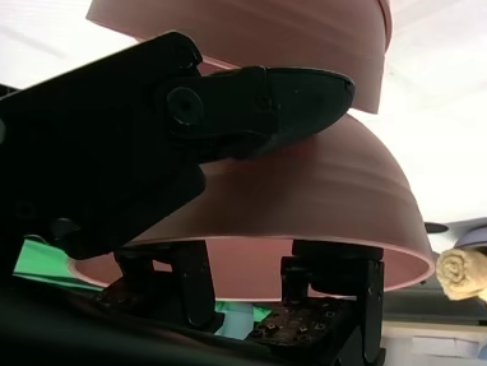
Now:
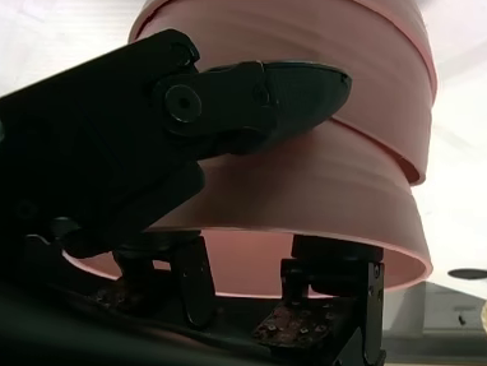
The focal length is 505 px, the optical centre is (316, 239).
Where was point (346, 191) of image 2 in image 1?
moved
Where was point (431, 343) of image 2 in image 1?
[391, 301]
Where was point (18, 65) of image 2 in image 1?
out of view
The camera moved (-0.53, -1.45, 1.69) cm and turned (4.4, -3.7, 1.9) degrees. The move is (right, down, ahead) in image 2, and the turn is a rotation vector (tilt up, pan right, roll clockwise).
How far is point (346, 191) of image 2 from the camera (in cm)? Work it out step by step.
Match in image 1: it moved, so can't triangulate
Estimated depth ≈ 12.6 cm
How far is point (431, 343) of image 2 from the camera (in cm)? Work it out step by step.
Match in image 1: (391, 301)
Lens distortion: small
Corrected for the turn = (391, 301) rotated by (-4.4, 3.7, -1.9) degrees = (429, 339)
Shift in y = 339 - 343 = -4 px, too small to triangulate
Estimated depth ≈ 200.3 cm
